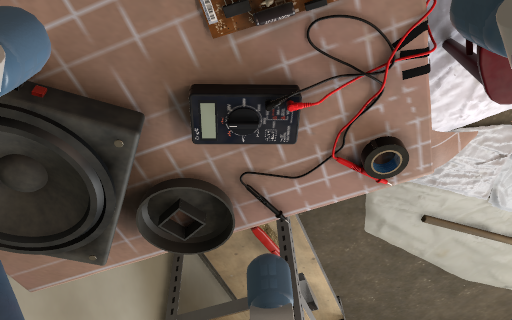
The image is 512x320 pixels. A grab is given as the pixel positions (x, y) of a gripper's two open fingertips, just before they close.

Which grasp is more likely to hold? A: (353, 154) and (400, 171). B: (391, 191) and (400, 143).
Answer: A

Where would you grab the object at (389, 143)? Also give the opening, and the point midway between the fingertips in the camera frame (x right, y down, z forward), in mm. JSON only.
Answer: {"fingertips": [[355, 154], [410, 158]], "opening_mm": 76, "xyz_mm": [166, -4, 564]}

